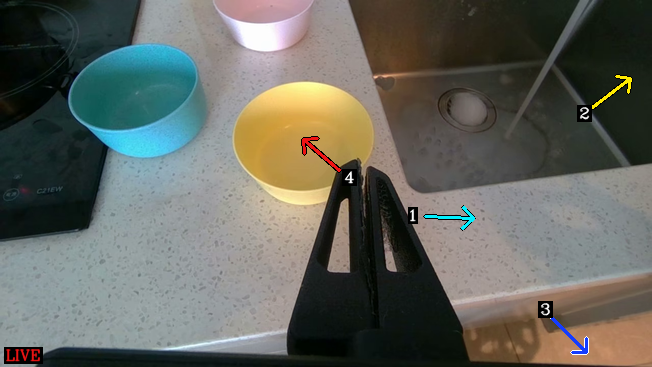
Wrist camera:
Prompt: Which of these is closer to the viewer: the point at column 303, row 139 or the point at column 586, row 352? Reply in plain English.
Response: The point at column 303, row 139 is in front.

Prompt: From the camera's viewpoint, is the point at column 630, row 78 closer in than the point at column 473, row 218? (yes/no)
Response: no

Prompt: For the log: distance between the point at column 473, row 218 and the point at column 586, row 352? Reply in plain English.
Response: Approximately 0.906 metres.

